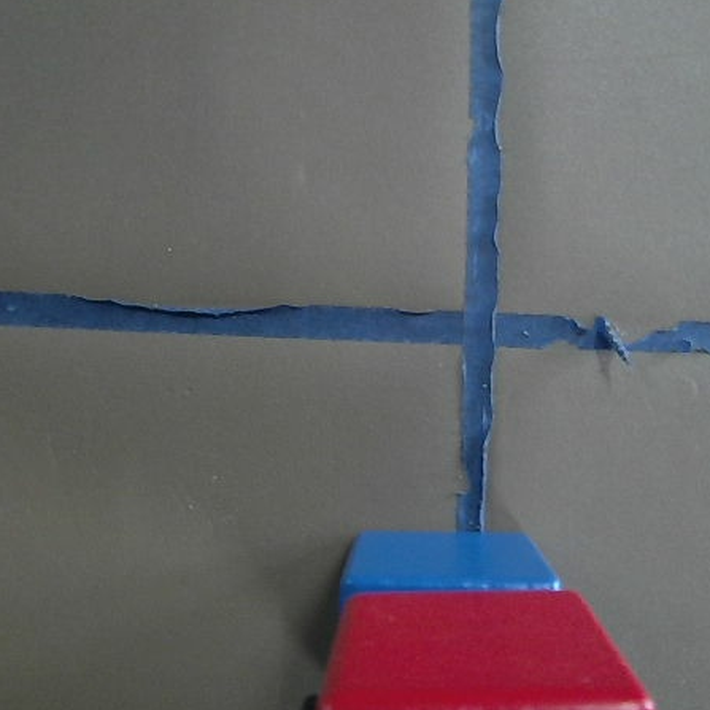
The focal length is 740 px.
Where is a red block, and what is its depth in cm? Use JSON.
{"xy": [491, 652], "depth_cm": 12.9}
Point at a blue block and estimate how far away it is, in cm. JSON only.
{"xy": [389, 563], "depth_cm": 17.9}
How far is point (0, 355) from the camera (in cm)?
21.0
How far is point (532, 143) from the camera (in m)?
0.217
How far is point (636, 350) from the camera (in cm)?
21.6
